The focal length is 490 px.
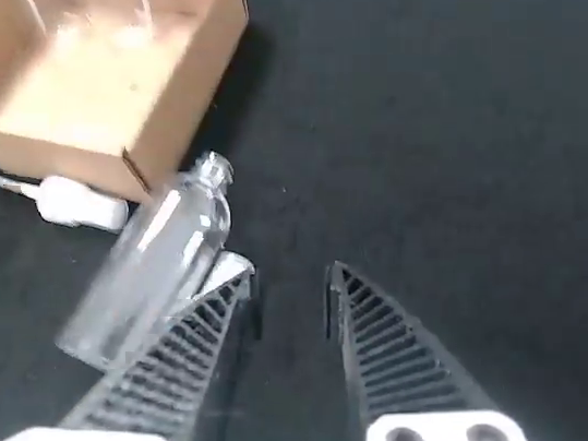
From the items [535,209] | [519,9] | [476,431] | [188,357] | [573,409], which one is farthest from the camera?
[519,9]

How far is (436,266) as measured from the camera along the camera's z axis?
226 millimetres

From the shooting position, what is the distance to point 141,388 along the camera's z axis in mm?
91

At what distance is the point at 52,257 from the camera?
24.5 centimetres

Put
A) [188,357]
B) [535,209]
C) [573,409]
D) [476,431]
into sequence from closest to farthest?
[476,431]
[188,357]
[573,409]
[535,209]

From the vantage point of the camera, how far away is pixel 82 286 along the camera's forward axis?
23.7 cm

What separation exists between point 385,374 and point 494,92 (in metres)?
0.213

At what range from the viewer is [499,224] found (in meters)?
0.231

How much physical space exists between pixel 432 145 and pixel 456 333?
95 mm

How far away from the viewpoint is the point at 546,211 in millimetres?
232

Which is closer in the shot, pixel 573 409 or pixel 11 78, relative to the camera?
pixel 573 409

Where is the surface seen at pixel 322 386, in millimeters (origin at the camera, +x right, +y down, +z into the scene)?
(12, 69, 209)

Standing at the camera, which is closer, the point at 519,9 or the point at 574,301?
the point at 574,301

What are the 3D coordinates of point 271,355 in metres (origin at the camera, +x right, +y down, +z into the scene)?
(-0.010, 0.058, 0.217)

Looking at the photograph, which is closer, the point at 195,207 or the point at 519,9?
the point at 195,207

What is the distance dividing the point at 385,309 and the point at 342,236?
124 mm

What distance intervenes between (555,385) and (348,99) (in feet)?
0.546

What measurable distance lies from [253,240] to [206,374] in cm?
14.5

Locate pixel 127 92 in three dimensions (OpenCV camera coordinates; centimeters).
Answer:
(-9.5, -7.3, 28.1)

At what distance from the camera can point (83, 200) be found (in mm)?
240

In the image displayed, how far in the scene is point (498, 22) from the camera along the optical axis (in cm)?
28.2

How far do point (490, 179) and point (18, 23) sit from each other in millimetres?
287

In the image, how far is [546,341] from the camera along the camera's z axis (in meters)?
0.208
